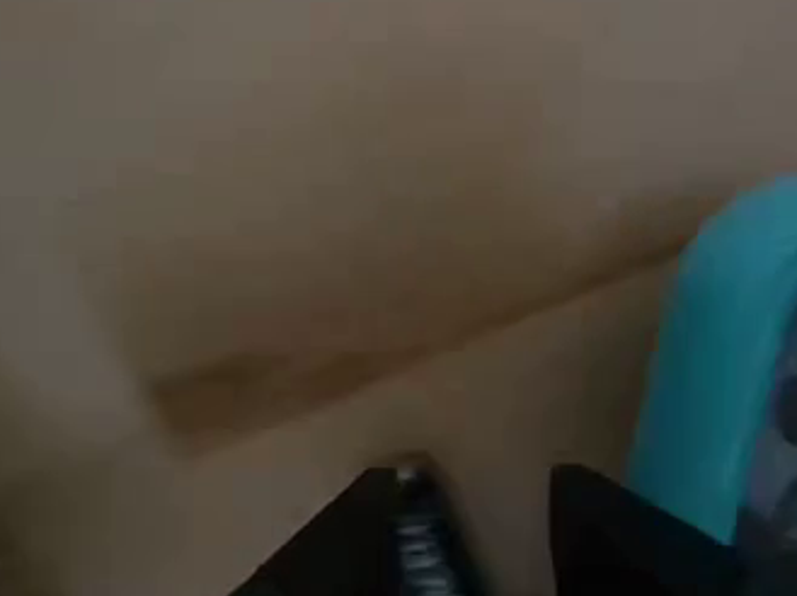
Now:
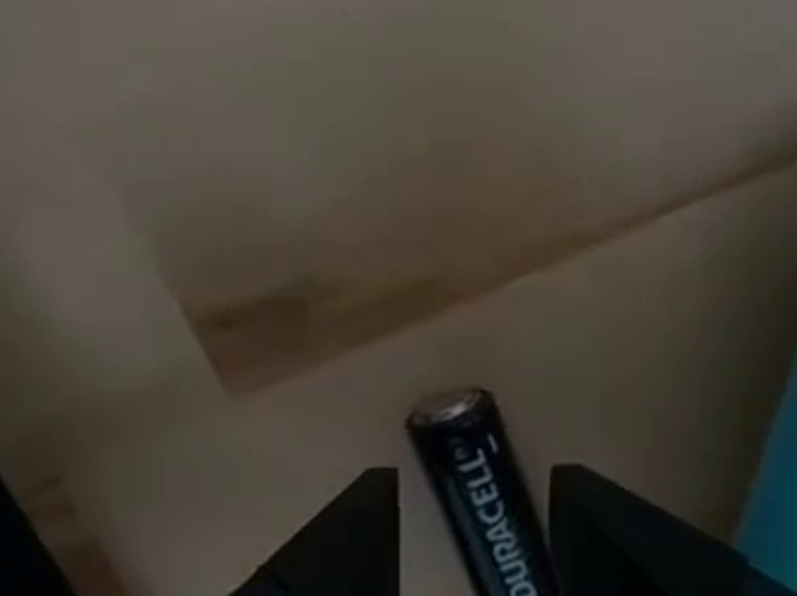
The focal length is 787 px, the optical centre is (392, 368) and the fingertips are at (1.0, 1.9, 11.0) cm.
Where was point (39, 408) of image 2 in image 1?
out of view
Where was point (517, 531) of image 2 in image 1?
[458, 594]
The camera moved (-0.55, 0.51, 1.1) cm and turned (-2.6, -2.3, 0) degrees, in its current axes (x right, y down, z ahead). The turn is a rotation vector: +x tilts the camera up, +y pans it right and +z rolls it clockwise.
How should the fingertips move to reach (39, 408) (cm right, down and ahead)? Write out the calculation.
In image 1: out of view, so can't triangulate
Estimated depth ~ 13.0 cm
Right of the camera = (x - centre x) * depth / focal length = (39 - 392) * 13.0 / 787 = -5.8 cm
Down from the camera = (y - centre y) * depth / focal length = (408 - 368) * 13.0 / 787 = 0.7 cm
Offset = (right, down, depth) - fingertips = (-5.8, 0.7, 13.0) - (1.0, 1.9, 11.0) = (-6.8, -1.2, 2.0) cm
Is that point where the fingertips would close? no
